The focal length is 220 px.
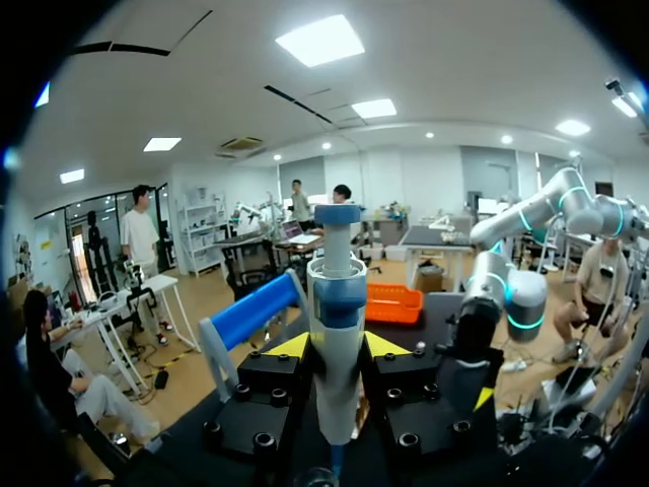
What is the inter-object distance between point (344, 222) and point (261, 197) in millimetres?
6499

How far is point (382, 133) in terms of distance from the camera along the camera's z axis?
383.4 centimetres

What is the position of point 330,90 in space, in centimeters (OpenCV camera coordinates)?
(-5.8, -205.5, 215.5)

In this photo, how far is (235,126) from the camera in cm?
279.2

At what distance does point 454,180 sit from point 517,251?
8.502ft

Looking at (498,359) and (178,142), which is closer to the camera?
(498,359)

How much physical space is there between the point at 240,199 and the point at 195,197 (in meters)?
1.42

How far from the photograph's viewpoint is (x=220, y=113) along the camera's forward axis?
2195 millimetres

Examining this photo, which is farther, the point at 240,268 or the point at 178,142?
the point at 178,142

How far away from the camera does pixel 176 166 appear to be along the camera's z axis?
11.718ft

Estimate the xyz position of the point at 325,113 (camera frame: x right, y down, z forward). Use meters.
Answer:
(-0.154, -2.237, 2.909)

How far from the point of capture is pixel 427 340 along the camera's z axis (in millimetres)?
609

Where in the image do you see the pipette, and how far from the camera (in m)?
(337,335), 0.077 m

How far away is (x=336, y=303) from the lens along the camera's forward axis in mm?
73

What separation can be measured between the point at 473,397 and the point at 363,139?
16.168 feet

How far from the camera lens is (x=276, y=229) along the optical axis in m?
3.12

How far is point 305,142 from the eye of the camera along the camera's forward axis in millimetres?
4106

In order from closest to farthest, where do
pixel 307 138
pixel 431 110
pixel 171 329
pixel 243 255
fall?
pixel 243 255, pixel 171 329, pixel 431 110, pixel 307 138
